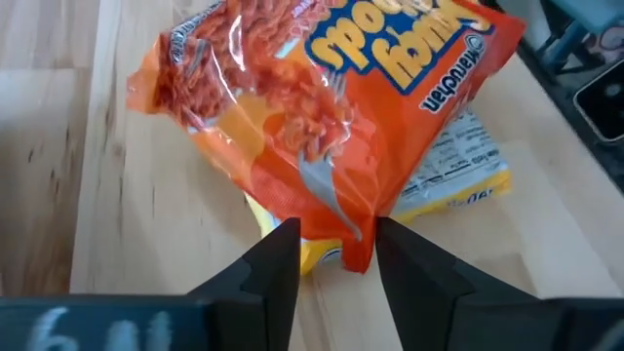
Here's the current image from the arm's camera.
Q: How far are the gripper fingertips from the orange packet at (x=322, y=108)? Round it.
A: 4 centimeters.
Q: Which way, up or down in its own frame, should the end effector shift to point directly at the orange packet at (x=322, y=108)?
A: Up.
